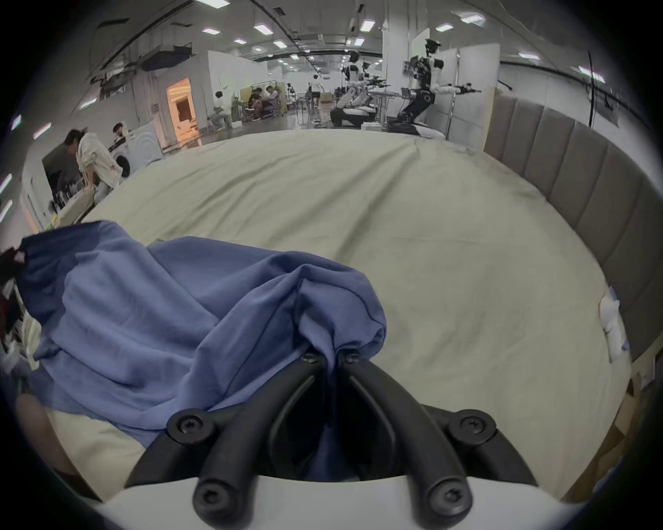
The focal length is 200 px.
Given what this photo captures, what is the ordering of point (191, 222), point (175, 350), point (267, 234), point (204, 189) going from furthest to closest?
1. point (204, 189)
2. point (191, 222)
3. point (267, 234)
4. point (175, 350)

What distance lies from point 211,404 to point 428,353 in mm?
150

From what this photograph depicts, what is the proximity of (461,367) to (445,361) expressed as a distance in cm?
1.6

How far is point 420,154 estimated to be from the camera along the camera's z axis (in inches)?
18.29

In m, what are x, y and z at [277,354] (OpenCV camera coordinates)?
(-0.033, 0.054, 0.110)

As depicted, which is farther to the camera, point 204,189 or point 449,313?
point 204,189

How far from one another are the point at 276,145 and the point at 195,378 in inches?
24.36

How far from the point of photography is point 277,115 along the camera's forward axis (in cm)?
495.1

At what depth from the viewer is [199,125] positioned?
4604 millimetres

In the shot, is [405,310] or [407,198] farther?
[407,198]

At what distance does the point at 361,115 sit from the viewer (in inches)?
113.42

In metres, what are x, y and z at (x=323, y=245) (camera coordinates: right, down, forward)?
(-0.008, -0.020, 0.197)

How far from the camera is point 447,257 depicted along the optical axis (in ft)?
0.620

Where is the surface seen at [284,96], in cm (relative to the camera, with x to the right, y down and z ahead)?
(-156.8, -563.4, 483.8)

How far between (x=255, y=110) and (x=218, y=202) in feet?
22.530

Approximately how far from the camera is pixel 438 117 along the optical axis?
2459mm

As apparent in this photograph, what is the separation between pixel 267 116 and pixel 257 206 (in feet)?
22.714

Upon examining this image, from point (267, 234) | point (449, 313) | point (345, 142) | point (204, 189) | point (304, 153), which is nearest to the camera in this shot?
point (449, 313)

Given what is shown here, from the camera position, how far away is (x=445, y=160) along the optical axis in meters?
0.451

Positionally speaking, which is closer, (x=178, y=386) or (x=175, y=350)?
(x=178, y=386)

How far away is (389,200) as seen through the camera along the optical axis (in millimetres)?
262

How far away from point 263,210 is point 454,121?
3432mm

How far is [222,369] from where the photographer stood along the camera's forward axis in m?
0.094
